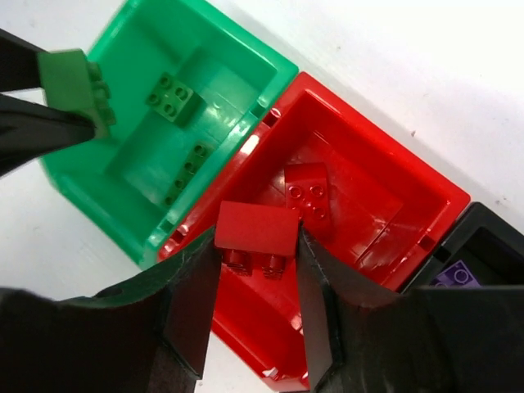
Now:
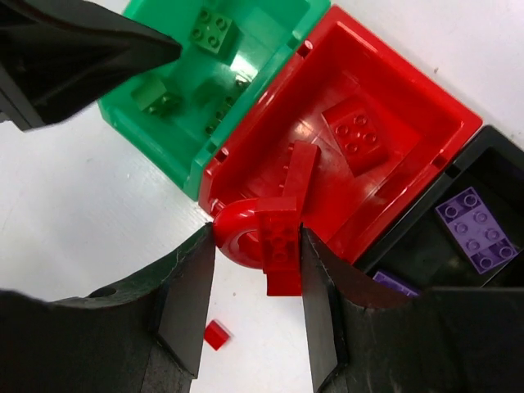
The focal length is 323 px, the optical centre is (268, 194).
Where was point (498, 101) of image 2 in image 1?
[479, 166]
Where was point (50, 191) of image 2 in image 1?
out of view
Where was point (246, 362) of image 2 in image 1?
out of view
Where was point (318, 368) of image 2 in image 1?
on the gripper
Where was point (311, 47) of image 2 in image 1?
[278, 116]
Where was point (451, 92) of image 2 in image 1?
[431, 156]
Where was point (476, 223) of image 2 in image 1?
hidden
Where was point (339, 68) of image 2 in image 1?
[312, 132]
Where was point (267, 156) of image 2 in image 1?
hidden
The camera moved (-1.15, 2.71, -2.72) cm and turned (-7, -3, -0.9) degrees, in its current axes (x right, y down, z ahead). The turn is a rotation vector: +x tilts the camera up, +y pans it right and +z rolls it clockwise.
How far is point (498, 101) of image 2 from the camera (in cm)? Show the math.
In image 1: (479, 166)
Lens distortion: small
Without the rotation = (479, 166) rotated by (7, 3, 0.9) degrees = (509, 127)
Shift in y = 127 - 101 = 26 px
Pixels from centre = 127 - 194 = -67 px
Depth = (focal length · move down - pixels from centre · move ahead) / shift = (323 · 2.71 - (-67) · (-2.72)) / 26 = (875.33 - 182.24) / 26 = 693.09 / 26 = 26.7 cm
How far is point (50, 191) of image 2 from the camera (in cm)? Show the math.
In image 1: out of view, so can't triangulate
Depth ≈ 34.8 cm
